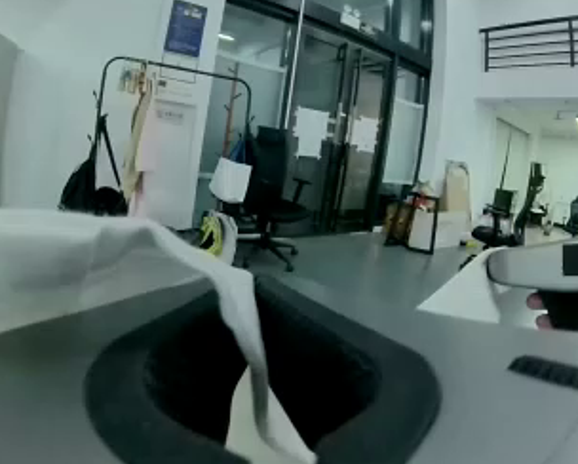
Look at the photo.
depth to the spot at [139, 181] (cm):
159
the spot at [139, 181] / the spot at [101, 46] distance (cm):
113
farther target (the spot at [455, 183], the spot at [307, 107]):
spot at [455, 183]
proximity winner the spot at [57, 154] vs the spot at [316, 71]:
spot at [57, 154]
distance from camera to the spot at [80, 128] (cm):
170
